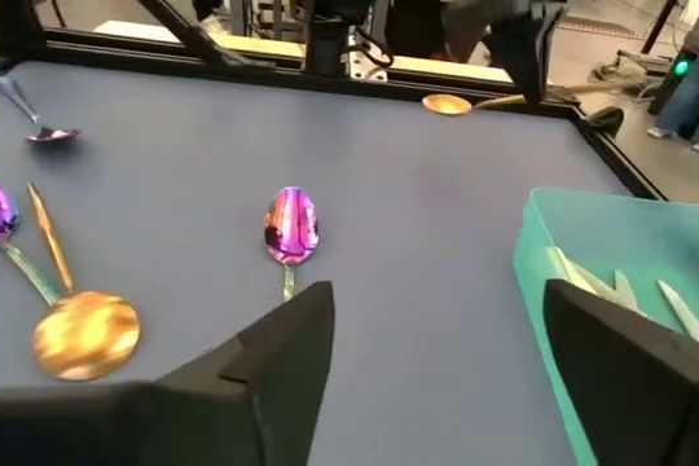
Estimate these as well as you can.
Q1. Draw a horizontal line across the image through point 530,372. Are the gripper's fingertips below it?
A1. No.

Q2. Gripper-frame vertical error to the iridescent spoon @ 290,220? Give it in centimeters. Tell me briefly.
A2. Move 5.0 cm down.

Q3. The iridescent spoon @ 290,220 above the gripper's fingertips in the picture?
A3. Yes.

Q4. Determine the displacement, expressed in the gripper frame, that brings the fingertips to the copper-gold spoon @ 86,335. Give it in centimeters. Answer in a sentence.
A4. In the tool frame, the copper-gold spoon @ 86,335 is offset from the fingertips by 19.2 cm to the left, 8.6 cm down and 11.0 cm forward.

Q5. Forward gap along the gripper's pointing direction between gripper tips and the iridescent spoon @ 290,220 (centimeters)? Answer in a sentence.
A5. Ignoring sideways offset, the iridescent spoon @ 290,220 is ahead of the fingertips along the tool axis by 21.1 cm.

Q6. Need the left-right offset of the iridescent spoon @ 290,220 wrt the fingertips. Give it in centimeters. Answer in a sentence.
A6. The side offset from the fingertips to the iridescent spoon @ 290,220 works out to 9.3 cm to the left.

